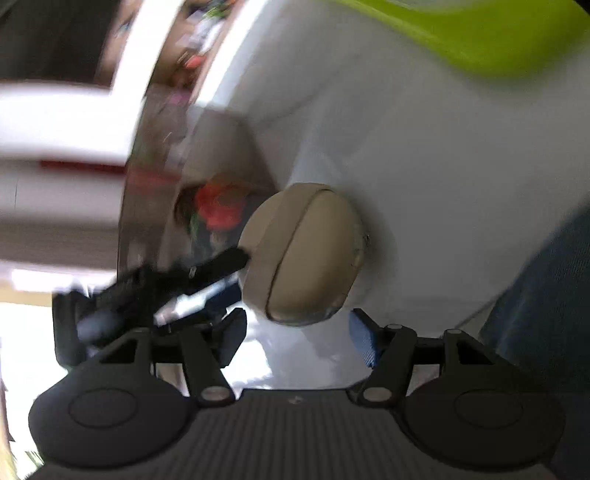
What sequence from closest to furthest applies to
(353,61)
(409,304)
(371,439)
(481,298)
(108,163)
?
(371,439) < (481,298) < (409,304) < (353,61) < (108,163)

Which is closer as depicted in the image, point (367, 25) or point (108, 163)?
point (367, 25)

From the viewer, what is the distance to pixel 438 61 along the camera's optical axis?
132mm

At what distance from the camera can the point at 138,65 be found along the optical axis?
1073 millimetres

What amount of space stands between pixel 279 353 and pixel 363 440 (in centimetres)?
22.6

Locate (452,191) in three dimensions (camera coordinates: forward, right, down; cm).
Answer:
(13.4, 8.7, -3.5)

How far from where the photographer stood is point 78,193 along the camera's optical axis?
1.421 m

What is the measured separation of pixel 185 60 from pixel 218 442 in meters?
1.952

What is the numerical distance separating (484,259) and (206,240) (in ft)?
0.804

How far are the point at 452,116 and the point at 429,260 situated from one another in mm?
89

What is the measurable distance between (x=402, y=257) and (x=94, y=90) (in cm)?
182.1

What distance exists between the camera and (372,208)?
0.181 m

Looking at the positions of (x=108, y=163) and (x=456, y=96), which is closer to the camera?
(x=456, y=96)

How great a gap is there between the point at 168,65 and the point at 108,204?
40.77 inches

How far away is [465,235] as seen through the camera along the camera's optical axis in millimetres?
128

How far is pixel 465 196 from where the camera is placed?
0.128 metres

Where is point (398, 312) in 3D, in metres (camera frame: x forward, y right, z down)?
(0.161, 0.063, 0.036)

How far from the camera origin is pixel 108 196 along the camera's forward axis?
1562 mm

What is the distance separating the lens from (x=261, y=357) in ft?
0.942

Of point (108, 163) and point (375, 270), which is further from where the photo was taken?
point (108, 163)

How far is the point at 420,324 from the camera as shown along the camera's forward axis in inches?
5.83

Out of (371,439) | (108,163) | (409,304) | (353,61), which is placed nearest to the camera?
(371,439)

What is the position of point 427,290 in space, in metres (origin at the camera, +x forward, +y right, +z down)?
(0.146, 0.075, 0.021)
